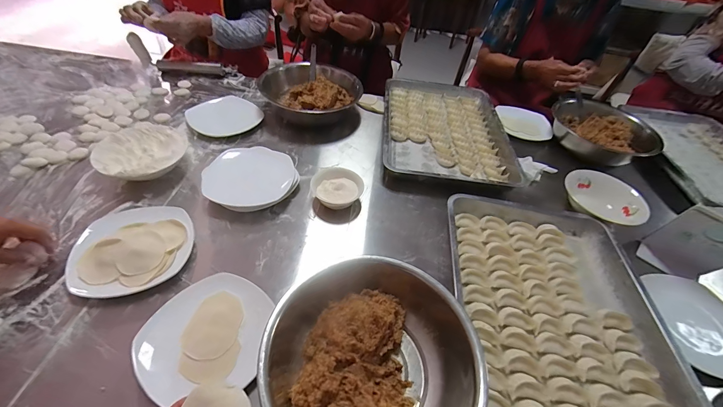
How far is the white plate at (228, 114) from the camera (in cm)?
82.9
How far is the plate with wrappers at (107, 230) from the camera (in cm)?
53.8
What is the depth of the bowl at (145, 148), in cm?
65.8
